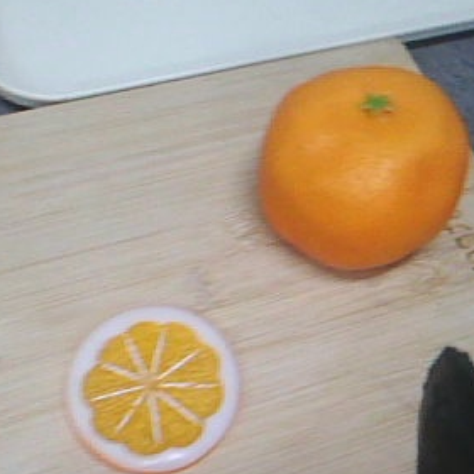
width of the orange slice near (154, 376) (inches): 2
the orange slice near (154, 376) observed depth (inches): 11
